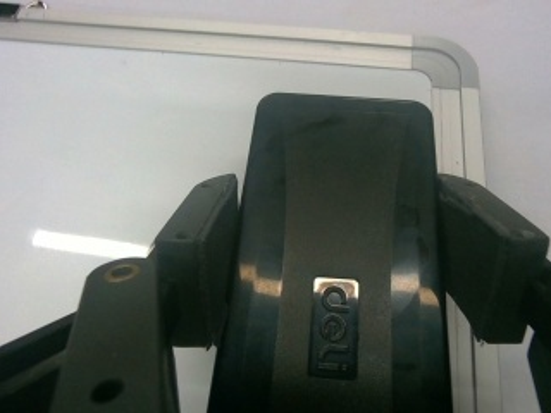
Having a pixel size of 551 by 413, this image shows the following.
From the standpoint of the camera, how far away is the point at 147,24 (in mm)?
160

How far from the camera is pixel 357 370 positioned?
7.0cm

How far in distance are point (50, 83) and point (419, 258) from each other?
0.155 m

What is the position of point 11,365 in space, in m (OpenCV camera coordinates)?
(-0.043, 0.026, 0.064)

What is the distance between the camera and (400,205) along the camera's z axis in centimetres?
8.3

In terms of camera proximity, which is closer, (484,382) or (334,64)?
(484,382)

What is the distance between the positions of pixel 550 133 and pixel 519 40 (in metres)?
0.049

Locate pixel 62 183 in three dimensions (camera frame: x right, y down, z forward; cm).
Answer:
(-7.5, -0.8, 13.8)

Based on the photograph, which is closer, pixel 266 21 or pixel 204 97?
pixel 204 97

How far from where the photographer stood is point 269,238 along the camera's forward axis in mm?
84

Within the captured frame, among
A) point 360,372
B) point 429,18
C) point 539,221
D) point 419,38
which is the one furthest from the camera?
point 429,18

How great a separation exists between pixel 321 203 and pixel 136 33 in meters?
0.123

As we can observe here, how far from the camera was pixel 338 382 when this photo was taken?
6.9 cm

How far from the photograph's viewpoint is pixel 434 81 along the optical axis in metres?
0.138

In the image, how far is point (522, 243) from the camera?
0.209 ft

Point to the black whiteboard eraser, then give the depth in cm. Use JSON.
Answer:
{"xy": [340, 250], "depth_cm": 8.0}

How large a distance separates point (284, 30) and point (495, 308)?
0.427 ft

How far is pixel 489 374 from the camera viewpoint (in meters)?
0.097
